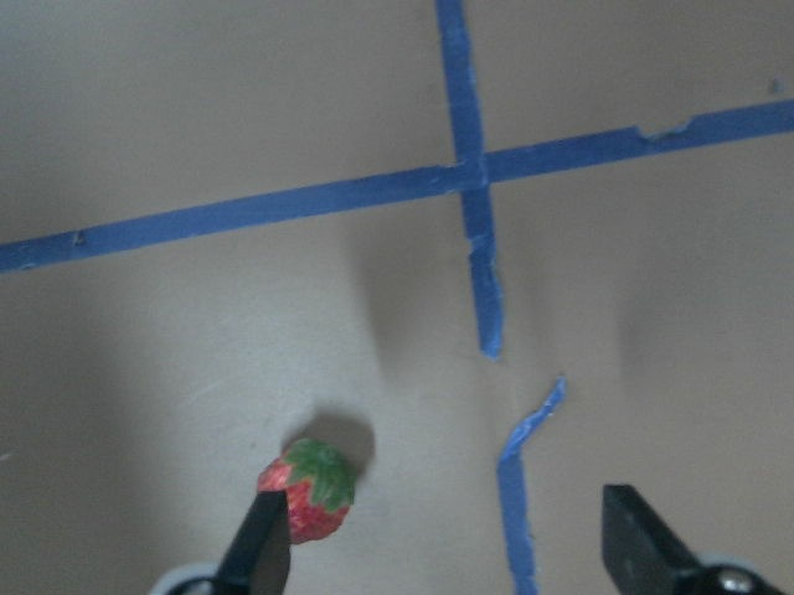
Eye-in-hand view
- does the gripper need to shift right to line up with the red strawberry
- No.
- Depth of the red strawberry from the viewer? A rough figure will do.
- 19 centimetres.
